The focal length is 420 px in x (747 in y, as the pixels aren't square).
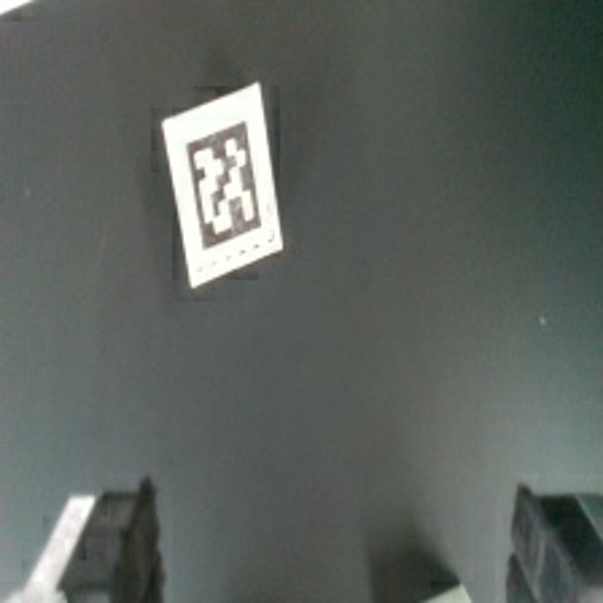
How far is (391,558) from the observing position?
7.32 inches

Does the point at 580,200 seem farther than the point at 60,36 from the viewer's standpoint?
Yes

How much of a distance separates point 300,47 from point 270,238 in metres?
0.05

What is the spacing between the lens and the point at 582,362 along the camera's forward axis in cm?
18.5

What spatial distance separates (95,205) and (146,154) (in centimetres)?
2.2

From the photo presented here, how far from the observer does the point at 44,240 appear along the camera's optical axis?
0.16m

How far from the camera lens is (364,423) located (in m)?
0.18

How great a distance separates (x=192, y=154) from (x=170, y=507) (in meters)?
0.09

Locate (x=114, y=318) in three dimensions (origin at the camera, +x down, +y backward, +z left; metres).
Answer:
(0.005, -0.165, 0.074)

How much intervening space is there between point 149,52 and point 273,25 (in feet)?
0.15

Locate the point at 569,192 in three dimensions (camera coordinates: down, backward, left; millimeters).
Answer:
(-24, -177, -109)

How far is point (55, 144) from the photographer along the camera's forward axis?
15.7cm

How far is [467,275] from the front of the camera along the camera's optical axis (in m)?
0.18

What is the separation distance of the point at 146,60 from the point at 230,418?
3.29 inches

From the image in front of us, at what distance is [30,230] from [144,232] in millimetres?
41

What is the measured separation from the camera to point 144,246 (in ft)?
0.54

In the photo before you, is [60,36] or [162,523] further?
[162,523]

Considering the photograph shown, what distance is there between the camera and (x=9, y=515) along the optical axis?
0.554ft

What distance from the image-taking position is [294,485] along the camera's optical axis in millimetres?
179

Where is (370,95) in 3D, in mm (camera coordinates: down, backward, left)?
(-44, -166, -25)
